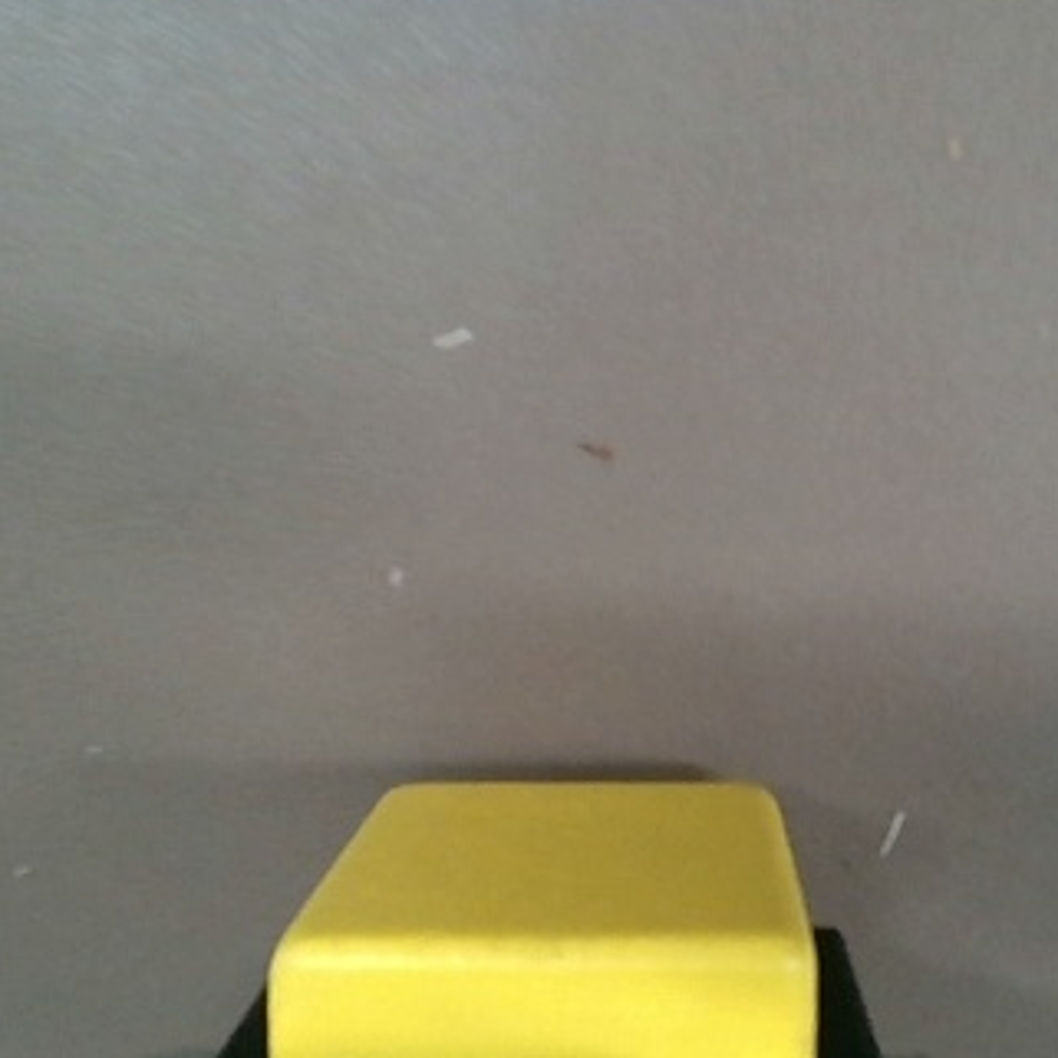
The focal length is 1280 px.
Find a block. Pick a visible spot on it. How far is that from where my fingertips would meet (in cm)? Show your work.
Where the fingertips would meet: at (580, 1000), depth ~ 16.4 cm
Block: at (542, 990), depth ~ 12.0 cm
Ahead = object depth - fingertip depth = 12.0 - 16.4 = -4.4 cm
Right of the fingertips ~ -0.1 cm
Down from the fingertips ~ -1.7 cm
Total distance = sqrt(ahead**2 + right**2 + down**2) = sqrt((-4.4)**2 + (-0.1)**2 + (-1.7)**2) = 4.7 cm
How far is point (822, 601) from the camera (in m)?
0.169
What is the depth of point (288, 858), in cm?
17.5
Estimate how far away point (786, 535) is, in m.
0.168
